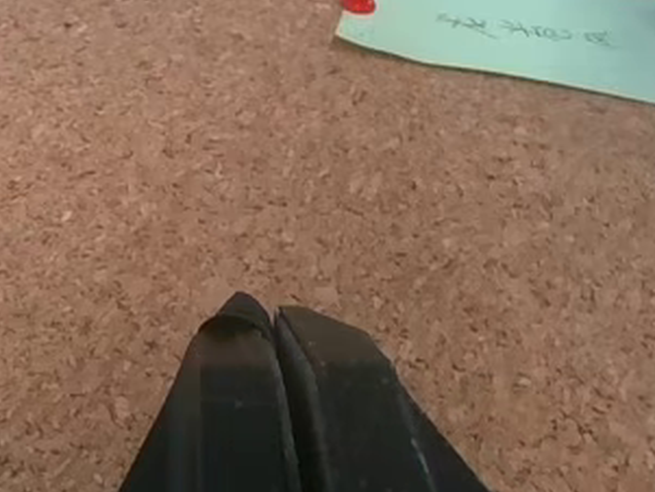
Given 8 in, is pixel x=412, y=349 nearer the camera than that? yes
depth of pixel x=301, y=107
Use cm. The depth of pixel x=301, y=107 is 15.7 cm.
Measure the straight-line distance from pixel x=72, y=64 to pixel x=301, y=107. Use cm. A straight line from pixel x=72, y=64 to pixel x=301, y=107 would be 4.5 cm long.
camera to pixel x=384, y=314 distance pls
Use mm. Pixel x=384, y=314 appears at a camera distance of 122 mm.
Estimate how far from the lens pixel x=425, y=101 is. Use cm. Pixel x=425, y=101 appears at a camera distance of 16.3 cm.
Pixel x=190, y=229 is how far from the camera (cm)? From the viewpoint of this photo, pixel x=190, y=229 is 12.9 cm away.
